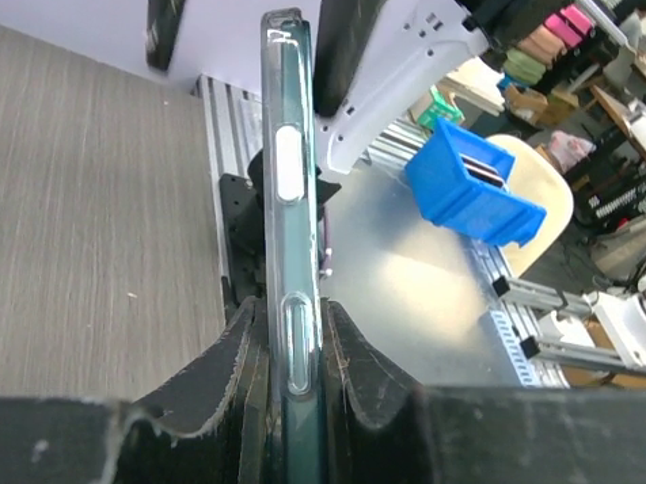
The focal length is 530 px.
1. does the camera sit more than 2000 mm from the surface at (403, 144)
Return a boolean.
false
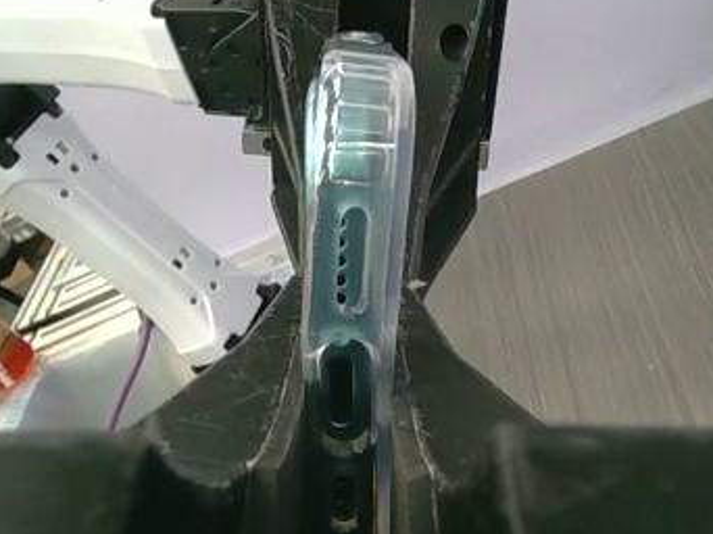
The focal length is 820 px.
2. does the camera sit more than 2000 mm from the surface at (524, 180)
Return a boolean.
false
